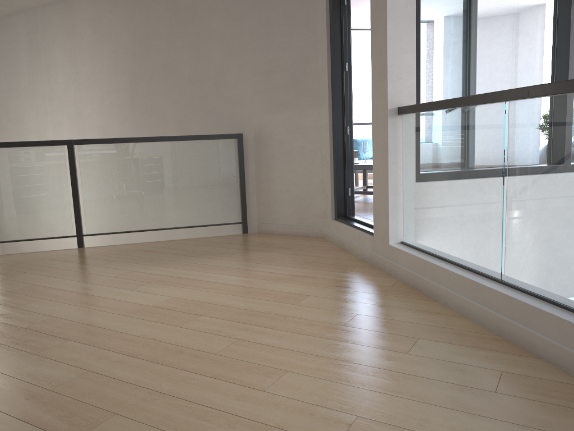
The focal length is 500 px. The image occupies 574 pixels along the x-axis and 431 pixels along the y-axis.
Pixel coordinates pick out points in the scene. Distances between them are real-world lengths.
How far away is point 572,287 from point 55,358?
7.23 ft

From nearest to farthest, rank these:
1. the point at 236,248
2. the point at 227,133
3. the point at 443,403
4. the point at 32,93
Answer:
the point at 443,403, the point at 236,248, the point at 227,133, the point at 32,93

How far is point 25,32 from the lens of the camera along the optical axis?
6.48 m

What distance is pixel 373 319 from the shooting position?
8.27 feet

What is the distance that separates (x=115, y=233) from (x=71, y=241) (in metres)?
2.30

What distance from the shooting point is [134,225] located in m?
4.77

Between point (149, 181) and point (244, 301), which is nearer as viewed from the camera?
point (244, 301)

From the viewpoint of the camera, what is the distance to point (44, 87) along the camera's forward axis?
6.45 metres

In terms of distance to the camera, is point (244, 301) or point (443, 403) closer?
point (443, 403)

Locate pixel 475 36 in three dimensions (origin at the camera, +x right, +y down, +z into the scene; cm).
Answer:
(132, -125, 347)

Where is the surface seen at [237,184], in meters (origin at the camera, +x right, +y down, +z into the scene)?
(-0.51, -0.31, 5.12)

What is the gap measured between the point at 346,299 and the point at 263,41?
288 centimetres

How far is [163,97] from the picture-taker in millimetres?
5444

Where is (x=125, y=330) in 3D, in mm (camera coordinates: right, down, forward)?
(-815, 581, 2506)

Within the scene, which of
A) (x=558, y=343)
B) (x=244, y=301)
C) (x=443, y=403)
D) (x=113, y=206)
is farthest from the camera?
(x=113, y=206)

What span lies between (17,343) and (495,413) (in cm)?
213

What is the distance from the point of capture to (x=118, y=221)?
4.73 m

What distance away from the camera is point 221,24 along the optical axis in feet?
16.1

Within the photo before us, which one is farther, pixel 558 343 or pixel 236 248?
pixel 236 248

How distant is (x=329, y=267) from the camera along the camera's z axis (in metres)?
3.57

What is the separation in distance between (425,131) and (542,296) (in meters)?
1.21

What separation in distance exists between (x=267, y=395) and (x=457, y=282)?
127cm

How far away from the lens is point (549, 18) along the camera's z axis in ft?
11.8
